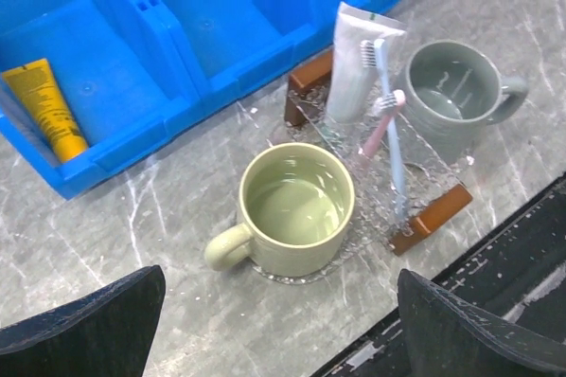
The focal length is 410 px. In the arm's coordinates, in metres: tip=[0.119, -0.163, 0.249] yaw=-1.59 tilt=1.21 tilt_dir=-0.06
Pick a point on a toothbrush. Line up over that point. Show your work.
Toothbrush: at (379, 44)
Going straight down, the gripper lands at: (259, 331)
Gap right in the image: about 0.070 m
Gap up in the image: about 0.181 m
Image right, in the arm's axes = (cos(yaw), sin(yaw)) = (cos(-1.59), sin(-1.59)) = (-0.019, -1.000)
Image up, in the arm's axes = (-sin(yaw), cos(yaw)) = (1.000, -0.019)
Move = gap right * image right + gap up * image up = 0.070 * (-0.019, -1.000) + 0.181 * (1.000, -0.019) = (0.180, -0.073) m
Target = tip + move = (0.119, -0.163) + (0.180, -0.073) = (0.299, -0.236) m
Distance to move = sqrt(0.180^2 + (-0.073)^2) = 0.194 m
Lined up before moving (within 0.02 m)? 0.194 >= 0.02, so no
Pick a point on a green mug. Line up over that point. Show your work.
Green mug: at (295, 188)
Going straight down, the gripper lands at: (259, 331)
Gap right in the image: about 0.029 m
Gap up in the image: about 0.136 m
Image right, in the arm's axes = (cos(yaw), sin(yaw)) = (cos(-1.59), sin(-1.59)) = (-0.019, -1.000)
Image up, in the arm's axes = (-sin(yaw), cos(yaw)) = (1.000, -0.019)
Move = gap right * image right + gap up * image up = 0.029 * (-0.019, -1.000) + 0.136 * (1.000, -0.019) = (0.135, -0.032) m
Target = tip + move = (0.119, -0.163) + (0.135, -0.032) = (0.254, -0.195) m
Distance to move = sqrt(0.135^2 + (-0.032)^2) = 0.139 m
Lined up before moving (within 0.02 m)? 0.139 >= 0.02, so no
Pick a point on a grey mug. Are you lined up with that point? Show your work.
Grey mug: at (463, 98)
Going straight down, the gripper lands at: (259, 331)
Gap right in the image: about 0.205 m
Gap up in the image: about 0.244 m
Image right, in the arm's axes = (cos(yaw), sin(yaw)) = (cos(-1.59), sin(-1.59)) = (-0.019, -1.000)
Image up, in the arm's axes = (-sin(yaw), cos(yaw)) = (1.000, -0.019)
Move = gap right * image right + gap up * image up = 0.205 * (-0.019, -1.000) + 0.244 * (1.000, -0.019) = (0.240, -0.210) m
Target = tip + move = (0.119, -0.163) + (0.240, -0.210) = (0.359, -0.373) m
Distance to move = sqrt(0.240^2 + (-0.210)^2) = 0.319 m
Lined up (within 0.02 m)? 0.319 >= 0.02, so no
